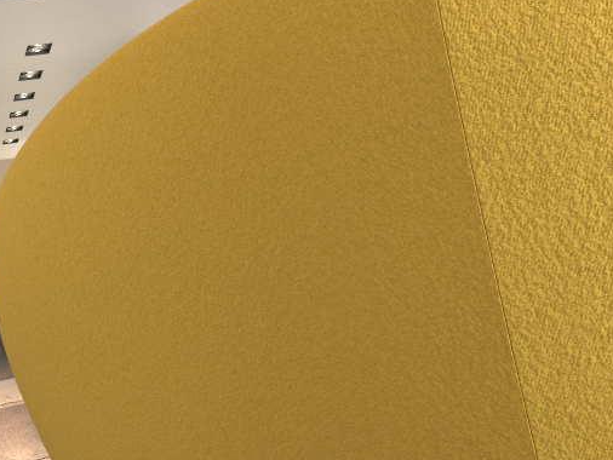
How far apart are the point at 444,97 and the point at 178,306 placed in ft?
1.01

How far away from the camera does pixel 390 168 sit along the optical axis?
2.55 ft

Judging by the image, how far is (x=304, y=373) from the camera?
0.86m

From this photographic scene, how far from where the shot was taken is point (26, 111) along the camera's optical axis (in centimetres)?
1081

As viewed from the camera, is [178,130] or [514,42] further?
[178,130]

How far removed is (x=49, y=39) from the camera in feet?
25.0

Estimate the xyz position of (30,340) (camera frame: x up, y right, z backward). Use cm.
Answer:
(-12, -29, -111)

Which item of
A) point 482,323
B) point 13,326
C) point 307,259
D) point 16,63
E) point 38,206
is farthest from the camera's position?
point 16,63

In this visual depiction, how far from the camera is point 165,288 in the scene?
3.01ft

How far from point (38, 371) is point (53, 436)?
9 cm

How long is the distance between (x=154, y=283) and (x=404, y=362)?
0.79 feet

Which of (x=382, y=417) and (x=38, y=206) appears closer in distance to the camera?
(x=382, y=417)

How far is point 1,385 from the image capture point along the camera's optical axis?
4.17 m

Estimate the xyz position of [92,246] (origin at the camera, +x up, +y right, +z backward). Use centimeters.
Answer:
(-1, -19, -96)

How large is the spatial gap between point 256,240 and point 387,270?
11cm

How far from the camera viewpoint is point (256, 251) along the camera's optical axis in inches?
33.5

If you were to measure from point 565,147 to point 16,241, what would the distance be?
0.58m

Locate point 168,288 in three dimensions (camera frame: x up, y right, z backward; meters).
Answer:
(-0.05, -0.12, -0.91)

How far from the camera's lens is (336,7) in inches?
30.4

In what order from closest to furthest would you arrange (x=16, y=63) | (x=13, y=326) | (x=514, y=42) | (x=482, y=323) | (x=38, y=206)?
(x=514, y=42) → (x=482, y=323) → (x=38, y=206) → (x=13, y=326) → (x=16, y=63)

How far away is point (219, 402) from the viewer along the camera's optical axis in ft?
3.02

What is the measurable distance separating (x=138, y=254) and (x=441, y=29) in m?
0.34
